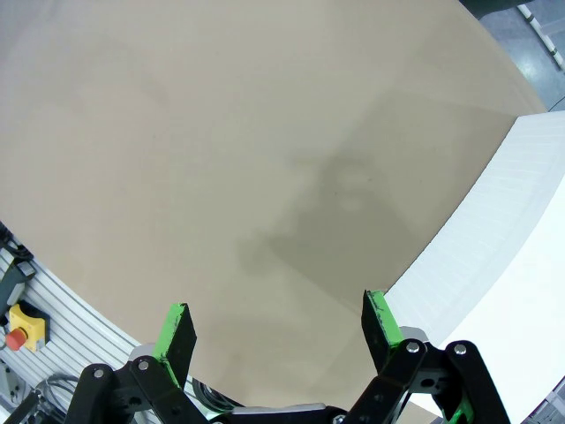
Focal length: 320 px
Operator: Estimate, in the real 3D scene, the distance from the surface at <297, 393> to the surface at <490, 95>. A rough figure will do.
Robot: 46 centimetres
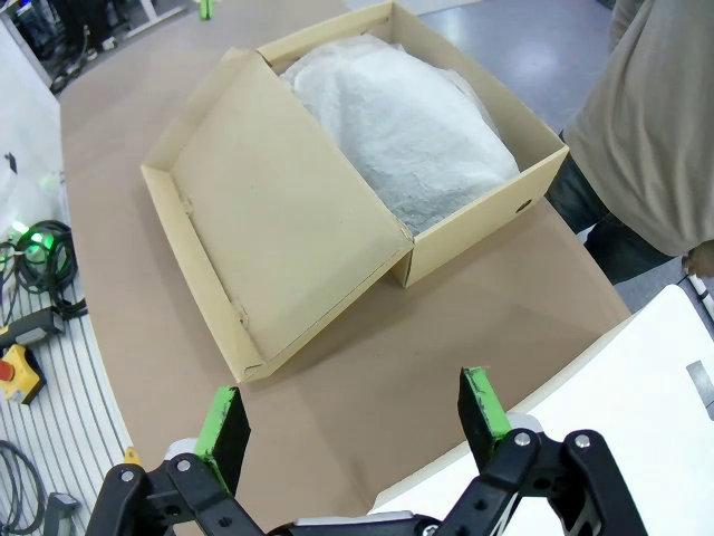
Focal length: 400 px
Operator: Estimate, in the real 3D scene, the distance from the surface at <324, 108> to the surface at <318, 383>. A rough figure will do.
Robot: 32 centimetres
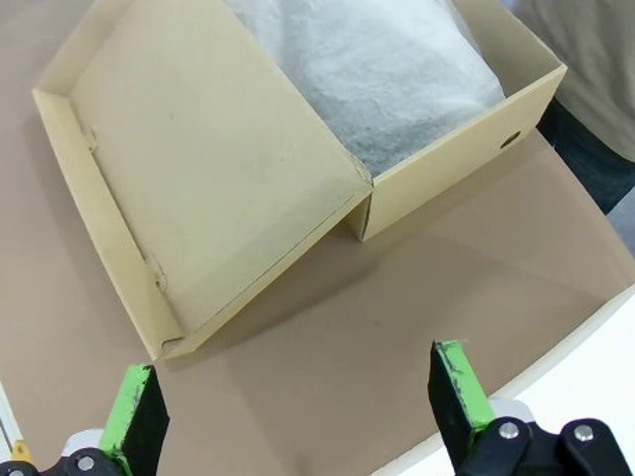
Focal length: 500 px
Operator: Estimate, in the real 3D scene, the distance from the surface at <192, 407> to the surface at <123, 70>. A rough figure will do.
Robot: 32 centimetres
